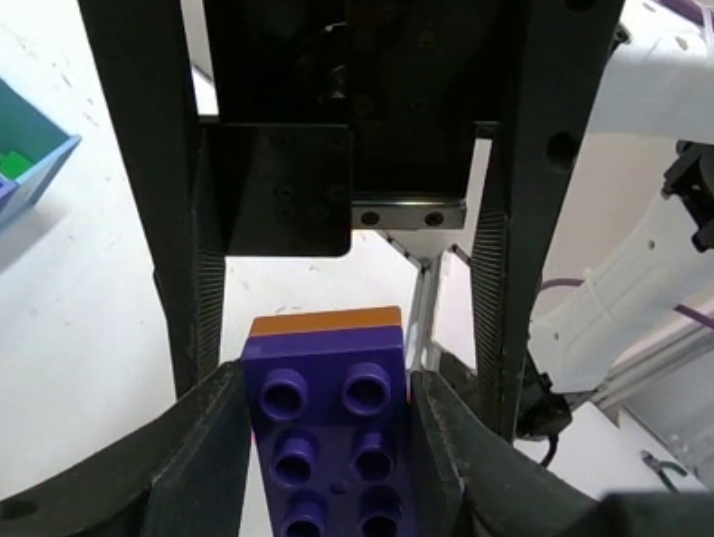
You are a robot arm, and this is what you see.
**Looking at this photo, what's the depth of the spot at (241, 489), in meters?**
0.130m.

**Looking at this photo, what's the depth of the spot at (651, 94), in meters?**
0.323m.

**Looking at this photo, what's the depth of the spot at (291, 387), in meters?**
0.133m.

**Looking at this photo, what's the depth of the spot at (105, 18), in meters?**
0.154m.

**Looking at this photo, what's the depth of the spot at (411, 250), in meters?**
0.961m.

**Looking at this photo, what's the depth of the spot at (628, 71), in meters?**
0.305m.

